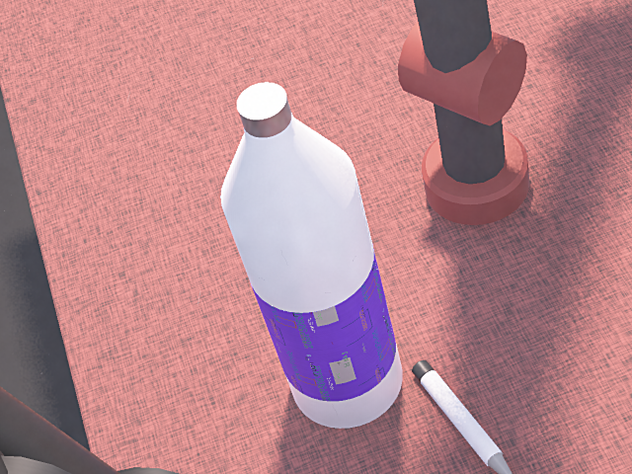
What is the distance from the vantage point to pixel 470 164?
1.001 metres

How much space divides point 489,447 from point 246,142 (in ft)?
0.998

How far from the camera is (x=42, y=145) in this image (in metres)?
1.194

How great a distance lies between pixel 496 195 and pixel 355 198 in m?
0.260

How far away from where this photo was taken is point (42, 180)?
1164 mm

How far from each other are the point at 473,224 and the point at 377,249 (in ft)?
0.271

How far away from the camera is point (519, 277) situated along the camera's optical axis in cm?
99.6

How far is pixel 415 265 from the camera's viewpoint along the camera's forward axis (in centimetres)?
102.3

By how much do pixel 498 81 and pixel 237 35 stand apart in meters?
0.391

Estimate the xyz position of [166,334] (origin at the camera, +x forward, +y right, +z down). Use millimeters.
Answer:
(1026, -124, 81)

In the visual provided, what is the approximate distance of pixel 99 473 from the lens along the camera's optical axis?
65.0 cm

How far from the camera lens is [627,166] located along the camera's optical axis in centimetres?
104.7

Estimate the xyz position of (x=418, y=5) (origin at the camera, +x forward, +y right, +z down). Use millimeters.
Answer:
(884, 73, -166)

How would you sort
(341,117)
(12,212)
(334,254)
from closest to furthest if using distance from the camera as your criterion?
(334,254) < (341,117) < (12,212)

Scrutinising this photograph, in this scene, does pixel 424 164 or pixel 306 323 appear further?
pixel 424 164

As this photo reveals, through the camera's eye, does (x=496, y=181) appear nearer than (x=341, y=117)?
Yes

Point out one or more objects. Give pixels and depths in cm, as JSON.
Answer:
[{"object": "marker", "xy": [460, 417], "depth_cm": 91.1}]

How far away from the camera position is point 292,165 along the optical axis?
743 mm
